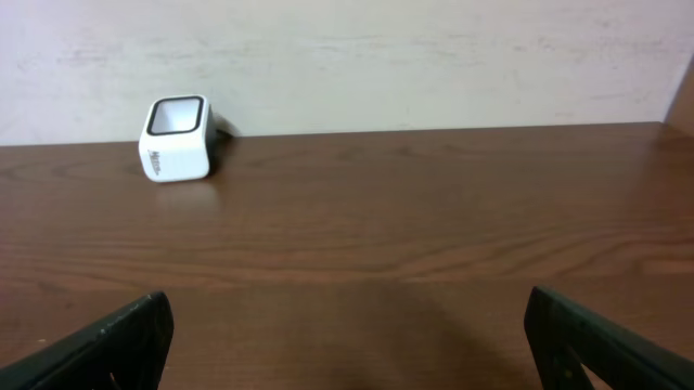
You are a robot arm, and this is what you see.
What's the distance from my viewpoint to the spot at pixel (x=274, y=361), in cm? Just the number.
25.8
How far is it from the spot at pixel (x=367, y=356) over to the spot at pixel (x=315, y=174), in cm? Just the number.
28.3
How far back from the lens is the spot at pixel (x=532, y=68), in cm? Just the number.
56.3
